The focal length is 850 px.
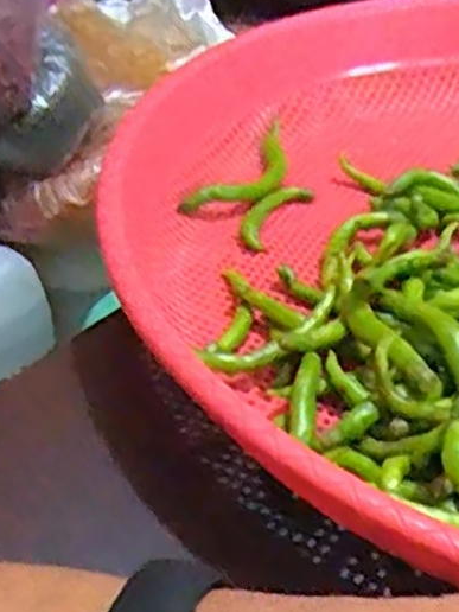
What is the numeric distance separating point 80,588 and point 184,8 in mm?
1130

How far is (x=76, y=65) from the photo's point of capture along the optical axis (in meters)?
1.034

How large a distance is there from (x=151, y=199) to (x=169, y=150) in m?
0.056

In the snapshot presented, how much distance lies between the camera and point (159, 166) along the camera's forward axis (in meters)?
0.506

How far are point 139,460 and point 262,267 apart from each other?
14.8 centimetres

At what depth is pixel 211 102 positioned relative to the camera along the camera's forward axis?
552 mm

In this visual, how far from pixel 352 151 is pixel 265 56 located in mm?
83

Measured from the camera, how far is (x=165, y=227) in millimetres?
482

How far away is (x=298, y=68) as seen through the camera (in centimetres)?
61.2

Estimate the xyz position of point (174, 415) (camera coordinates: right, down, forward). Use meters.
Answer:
(-0.026, 0.052, 0.399)

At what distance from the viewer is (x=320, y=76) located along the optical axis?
0.626 metres

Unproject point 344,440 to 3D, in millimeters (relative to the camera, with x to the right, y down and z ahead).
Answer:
(49, 58, 362)

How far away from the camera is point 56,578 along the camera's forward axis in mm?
223

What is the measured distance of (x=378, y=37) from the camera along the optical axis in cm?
64.1

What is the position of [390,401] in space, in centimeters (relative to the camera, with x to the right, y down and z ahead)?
(6.6, 4.0, 35.3)

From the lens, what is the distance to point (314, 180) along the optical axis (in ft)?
1.851
